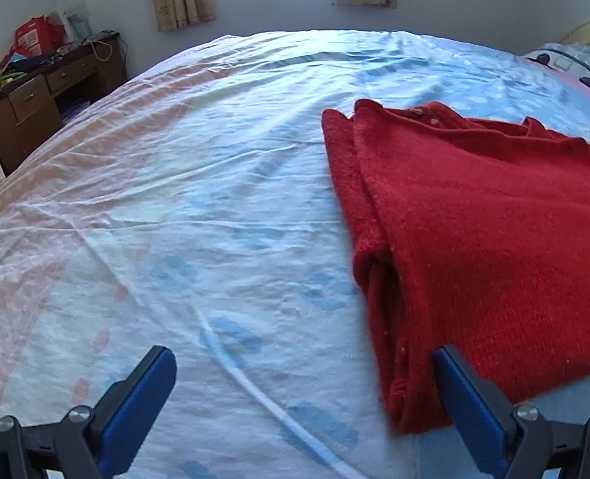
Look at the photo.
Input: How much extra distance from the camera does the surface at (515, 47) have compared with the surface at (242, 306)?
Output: around 1175 mm
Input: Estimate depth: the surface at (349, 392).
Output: around 100 mm
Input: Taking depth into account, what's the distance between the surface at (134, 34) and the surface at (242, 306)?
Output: around 2187 mm
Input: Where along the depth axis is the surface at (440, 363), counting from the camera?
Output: around 89 mm
